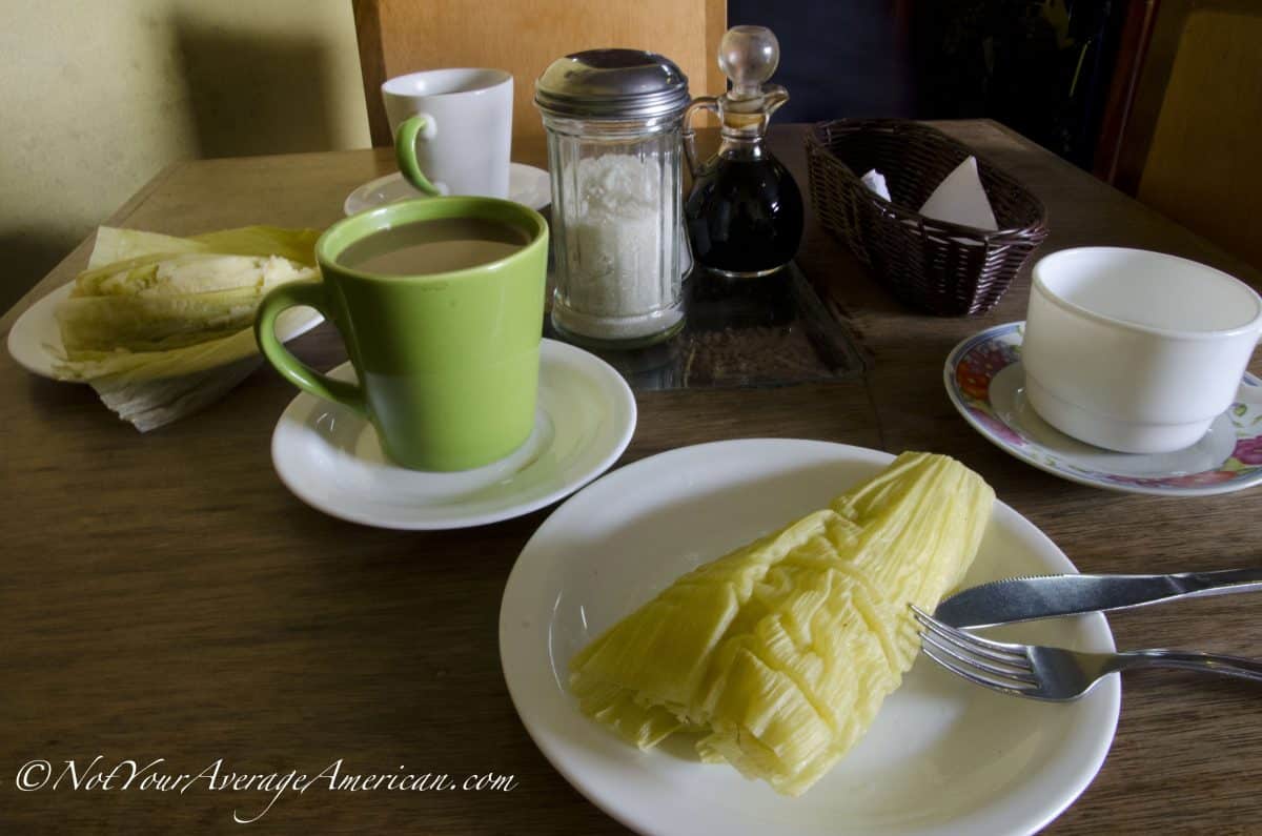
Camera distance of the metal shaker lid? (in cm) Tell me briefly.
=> Estimated at 53 centimetres.
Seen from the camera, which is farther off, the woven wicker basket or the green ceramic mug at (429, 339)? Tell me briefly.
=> The woven wicker basket lies farther out.
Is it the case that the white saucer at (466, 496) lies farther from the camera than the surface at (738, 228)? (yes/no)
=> no
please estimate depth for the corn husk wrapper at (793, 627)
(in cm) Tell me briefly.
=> Maybe 35 centimetres.
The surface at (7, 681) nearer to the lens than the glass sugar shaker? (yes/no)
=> yes
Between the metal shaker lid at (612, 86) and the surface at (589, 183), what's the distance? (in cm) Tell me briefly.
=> Just about 6 centimetres.
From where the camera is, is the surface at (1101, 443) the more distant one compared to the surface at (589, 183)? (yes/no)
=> no
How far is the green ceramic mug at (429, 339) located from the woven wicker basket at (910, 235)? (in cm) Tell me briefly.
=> Around 27 centimetres, point to point.
